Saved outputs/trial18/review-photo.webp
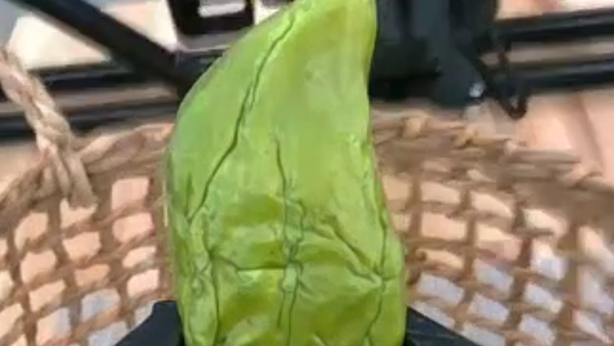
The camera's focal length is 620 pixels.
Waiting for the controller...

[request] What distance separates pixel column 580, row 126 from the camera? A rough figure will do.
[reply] 481 mm
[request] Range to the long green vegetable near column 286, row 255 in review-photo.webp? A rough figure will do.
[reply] 88 mm
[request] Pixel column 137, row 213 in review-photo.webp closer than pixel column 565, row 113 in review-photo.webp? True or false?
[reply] true
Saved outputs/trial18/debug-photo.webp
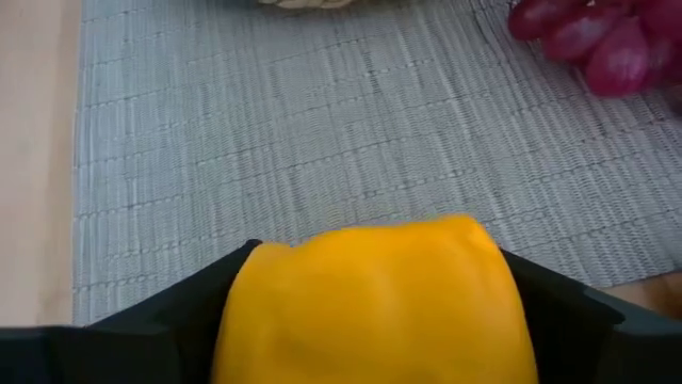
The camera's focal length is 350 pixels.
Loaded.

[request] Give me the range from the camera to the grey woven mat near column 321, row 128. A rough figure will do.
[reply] 146 mm
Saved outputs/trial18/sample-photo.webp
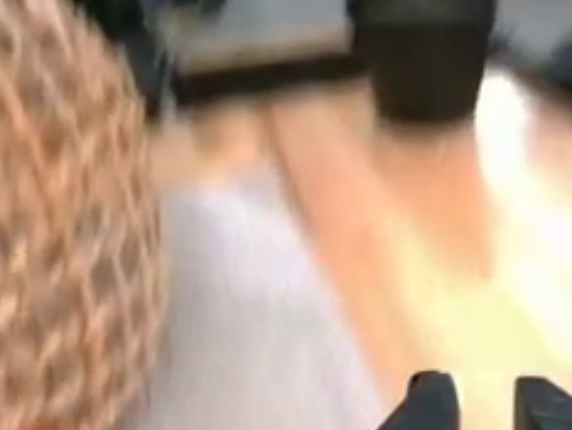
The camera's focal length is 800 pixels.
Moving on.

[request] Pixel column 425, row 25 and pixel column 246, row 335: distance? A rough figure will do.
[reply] 277 mm
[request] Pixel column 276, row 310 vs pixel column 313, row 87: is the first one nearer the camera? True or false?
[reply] true
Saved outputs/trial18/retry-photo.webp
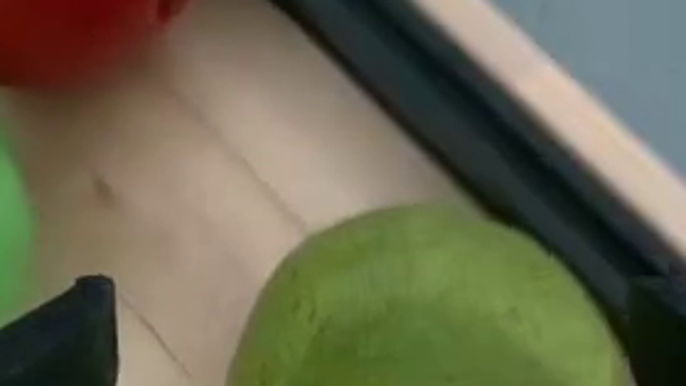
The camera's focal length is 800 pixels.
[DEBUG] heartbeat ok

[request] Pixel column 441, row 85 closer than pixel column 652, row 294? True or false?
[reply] false
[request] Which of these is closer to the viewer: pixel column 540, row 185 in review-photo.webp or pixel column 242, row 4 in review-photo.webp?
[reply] pixel column 540, row 185 in review-photo.webp
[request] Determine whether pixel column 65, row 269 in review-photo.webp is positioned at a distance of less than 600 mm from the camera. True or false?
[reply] true
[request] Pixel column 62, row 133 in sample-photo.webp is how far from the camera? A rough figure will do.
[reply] 292 mm
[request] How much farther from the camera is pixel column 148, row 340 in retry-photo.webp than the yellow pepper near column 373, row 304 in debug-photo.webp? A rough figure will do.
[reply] 118 mm
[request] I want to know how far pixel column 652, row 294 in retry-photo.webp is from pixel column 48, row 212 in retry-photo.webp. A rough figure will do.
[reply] 144 mm
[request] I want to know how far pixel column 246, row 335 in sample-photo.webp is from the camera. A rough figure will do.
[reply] 407 mm
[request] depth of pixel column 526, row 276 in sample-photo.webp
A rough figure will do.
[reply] 422 mm
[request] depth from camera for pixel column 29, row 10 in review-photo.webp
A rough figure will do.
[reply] 414 mm
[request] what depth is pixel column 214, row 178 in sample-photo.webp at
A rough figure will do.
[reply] 584 mm
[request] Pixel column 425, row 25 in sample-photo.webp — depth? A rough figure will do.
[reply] 564 mm
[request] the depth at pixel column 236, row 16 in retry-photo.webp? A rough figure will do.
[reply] 205 mm
